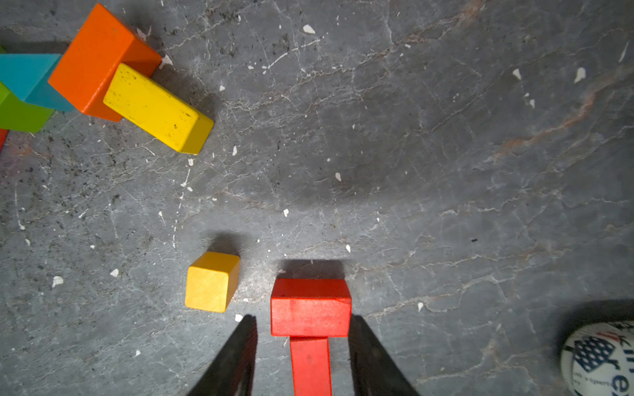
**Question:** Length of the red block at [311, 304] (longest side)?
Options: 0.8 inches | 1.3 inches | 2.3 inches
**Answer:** 2.3 inches

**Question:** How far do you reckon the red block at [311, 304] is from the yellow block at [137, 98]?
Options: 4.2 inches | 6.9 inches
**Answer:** 6.9 inches

